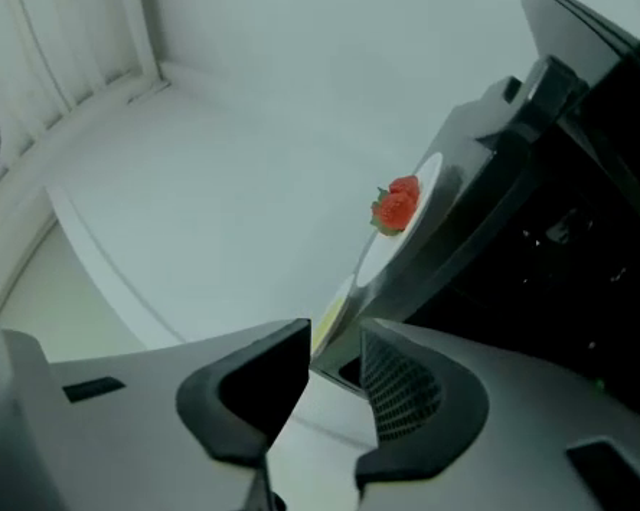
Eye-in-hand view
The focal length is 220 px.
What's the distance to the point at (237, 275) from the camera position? about 29.1in
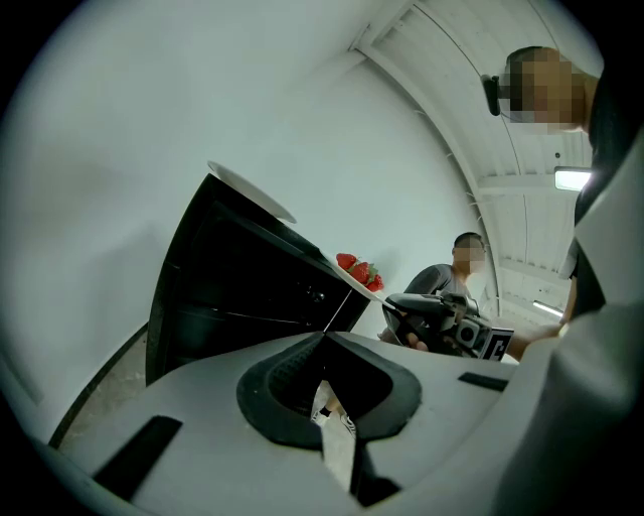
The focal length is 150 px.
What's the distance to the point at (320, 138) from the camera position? about 33.2in
